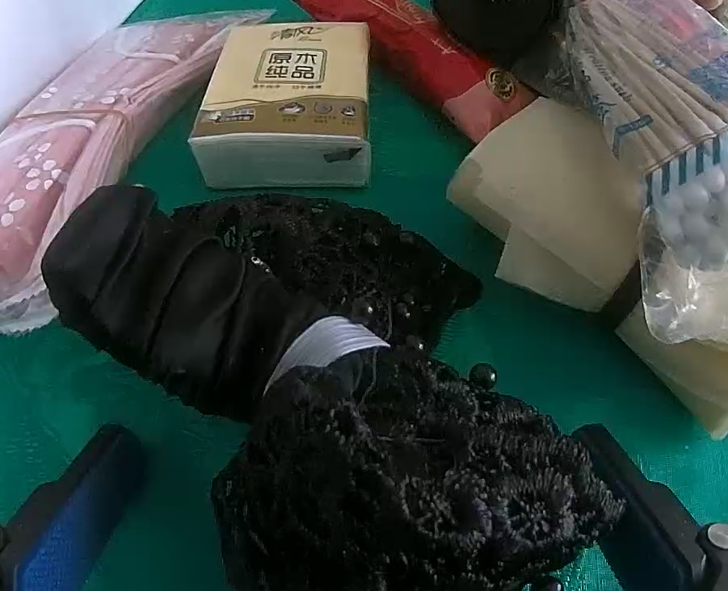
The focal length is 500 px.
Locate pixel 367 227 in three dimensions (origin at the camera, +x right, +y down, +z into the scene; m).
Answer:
(0.001, -0.016, 0.118)

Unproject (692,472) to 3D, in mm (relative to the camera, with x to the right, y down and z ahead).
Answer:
(87, 47, 105)

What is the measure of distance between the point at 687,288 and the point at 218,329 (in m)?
0.096

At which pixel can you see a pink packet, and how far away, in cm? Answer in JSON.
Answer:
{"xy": [60, 159], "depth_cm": 12.3}

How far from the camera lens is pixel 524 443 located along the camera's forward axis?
7.5cm

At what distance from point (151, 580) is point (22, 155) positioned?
125mm

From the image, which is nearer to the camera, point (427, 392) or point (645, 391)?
point (427, 392)

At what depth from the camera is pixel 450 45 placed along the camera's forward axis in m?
0.164

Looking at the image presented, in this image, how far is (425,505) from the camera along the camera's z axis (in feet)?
0.215

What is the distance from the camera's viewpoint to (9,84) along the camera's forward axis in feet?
0.497

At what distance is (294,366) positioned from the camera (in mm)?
86

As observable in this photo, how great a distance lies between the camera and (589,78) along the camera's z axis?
0.387 feet

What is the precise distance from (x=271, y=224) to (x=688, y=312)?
96mm

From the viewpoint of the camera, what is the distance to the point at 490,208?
0.385 feet

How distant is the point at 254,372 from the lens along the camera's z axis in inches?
3.56

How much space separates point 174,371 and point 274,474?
0.028 m

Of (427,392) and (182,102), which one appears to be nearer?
(427,392)

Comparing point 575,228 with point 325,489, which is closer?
point 325,489
